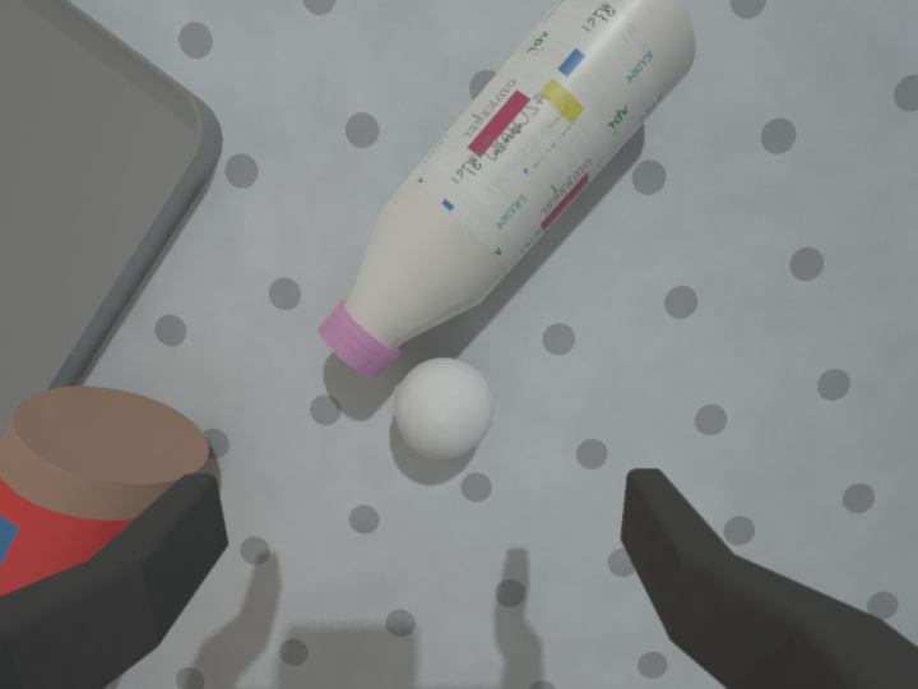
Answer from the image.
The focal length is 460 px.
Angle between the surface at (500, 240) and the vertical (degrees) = 52
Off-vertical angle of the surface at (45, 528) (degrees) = 74
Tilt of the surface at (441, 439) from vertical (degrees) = 69
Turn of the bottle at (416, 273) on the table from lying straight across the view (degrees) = 48
